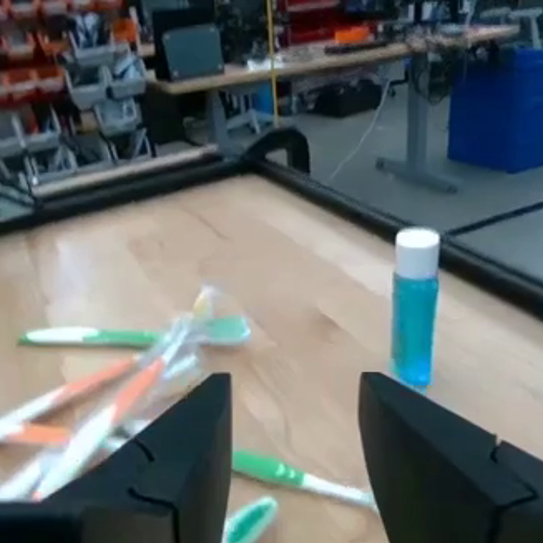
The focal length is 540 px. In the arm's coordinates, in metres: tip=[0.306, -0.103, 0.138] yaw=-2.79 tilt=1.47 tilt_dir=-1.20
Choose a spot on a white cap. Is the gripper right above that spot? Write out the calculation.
White cap: pixel (415, 239)
Where the gripper would land: below the picture
Offset right in the picture ~ 0.077 m
Offset up in the picture ~ 0.184 m
Picture right, in the arm's axes = (cos(yaw), sin(yaw)) = (cos(-2.79), sin(-2.79)) = (-0.939, -0.344)
Picture up, in the arm's axes = (-sin(yaw), cos(yaw)) = (0.344, -0.939)
Move = offset right * picture right + offset up * picture up = 0.077 * (-0.939, -0.344) + 0.184 * (0.344, -0.939) = (-0.009, -0.199) m
New position = tip + move = (0.306, -0.103) + (-0.009, -0.199) = (0.297, -0.302) m
Length of the move = sqrt((-0.009)**2 + (-0.199)**2) = 0.199 m
Lined up (within 0.02 m)? 0.199 >= 0.02, so no
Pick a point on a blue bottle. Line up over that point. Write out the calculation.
Blue bottle: pixel (415, 284)
Where the gripper would land: below the picture
Offset right in the picture ~ 0.075 m
Offset up in the picture ~ 0.176 m
Picture right, in the arm's axes = (cos(yaw), sin(yaw)) = (cos(-2.79), sin(-2.79)) = (-0.939, -0.344)
Picture up, in the arm's axes = (-sin(yaw), cos(yaw)) = (0.344, -0.939)
Move = offset right * picture right + offset up * picture up = 0.075 * (-0.939, -0.344) + 0.176 * (0.344, -0.939) = (-0.010, -0.191) m
New position = tip + move = (0.306, -0.103) + (-0.010, -0.191) = (0.296, -0.294) m
Length of the move = sqrt((-0.010)**2 + (-0.191)**2) = 0.191 m
Lined up to begin with (within 0.02 m)? 0.191 >= 0.02, so no
